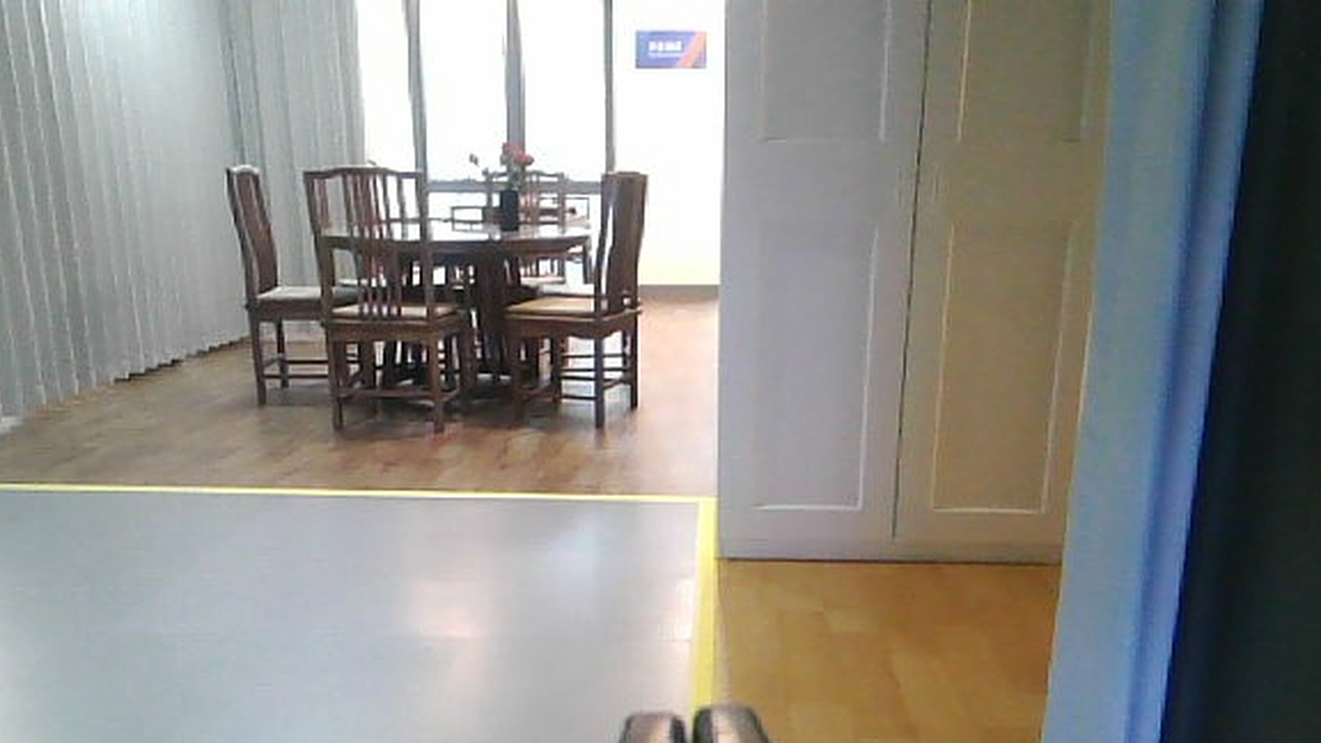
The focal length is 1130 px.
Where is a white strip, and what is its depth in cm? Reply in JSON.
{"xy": [1127, 576], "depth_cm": 109.1}
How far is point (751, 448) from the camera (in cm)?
289.3
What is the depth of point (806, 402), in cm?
285.4
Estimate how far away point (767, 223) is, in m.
2.73
